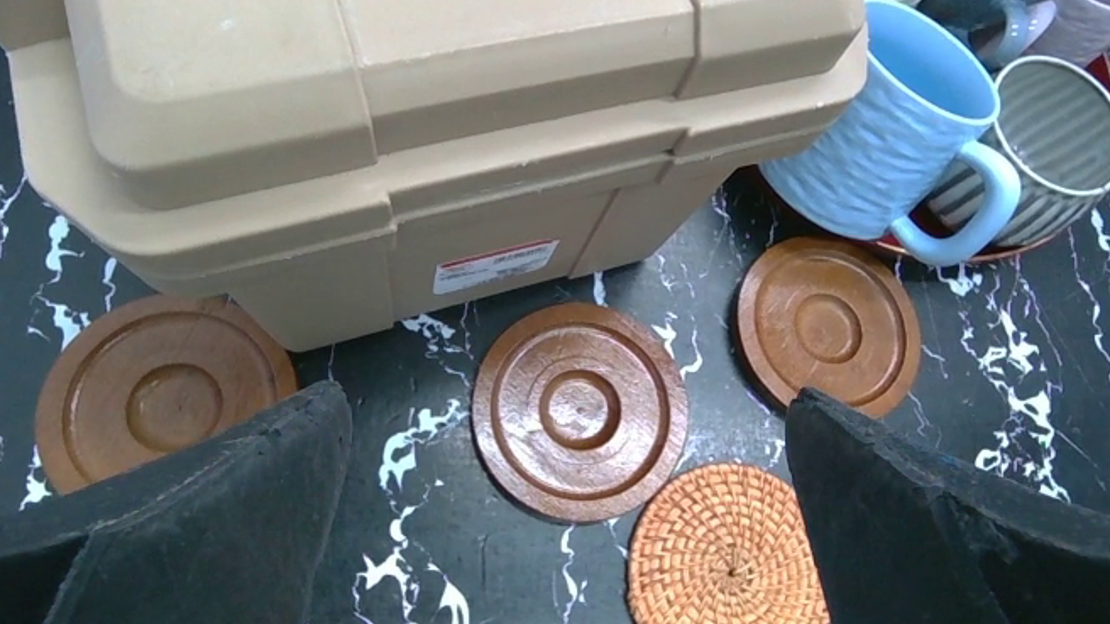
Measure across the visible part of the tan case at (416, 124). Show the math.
Physical size: about 22.9 cm
Opposite edges: (17, 124), (828, 124)
Size in the image = 828 - 17 = 811 px
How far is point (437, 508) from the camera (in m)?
0.346
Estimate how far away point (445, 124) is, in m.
0.188
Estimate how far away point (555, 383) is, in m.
0.370
